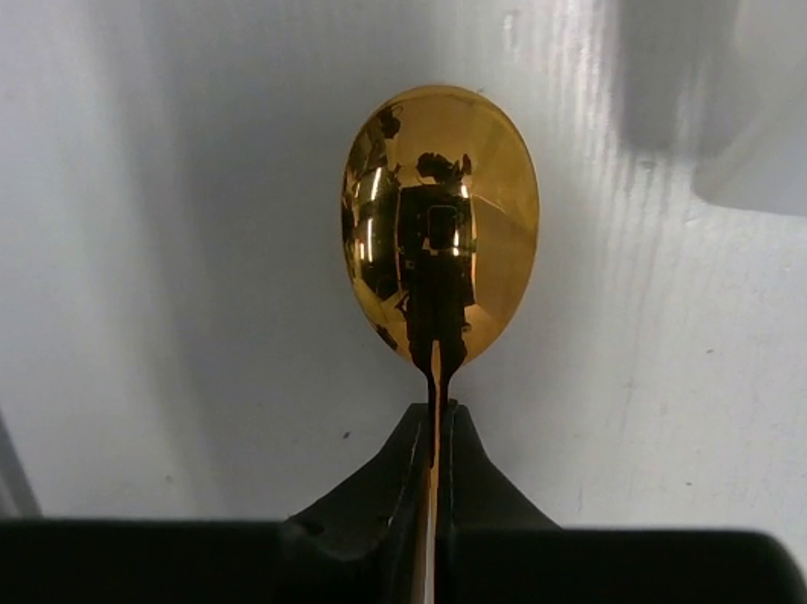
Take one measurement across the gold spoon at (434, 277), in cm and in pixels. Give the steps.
Real size ≈ 3.7 cm
Edges: (350, 277), (529, 277)
Apparent size = 529 − 350 = 179 px
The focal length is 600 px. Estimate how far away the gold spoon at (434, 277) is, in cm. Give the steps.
Distance = focal length × real size ÷ apparent size = 600 × 3.7 ÷ 179 = 12.4 cm
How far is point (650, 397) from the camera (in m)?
0.152
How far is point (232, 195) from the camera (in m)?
0.130
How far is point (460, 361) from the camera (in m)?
0.129
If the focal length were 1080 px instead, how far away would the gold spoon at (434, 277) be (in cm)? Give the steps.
Distance = focal length × real size ÷ apparent size = 1080 × 3.7 ÷ 179 = 22.3 cm
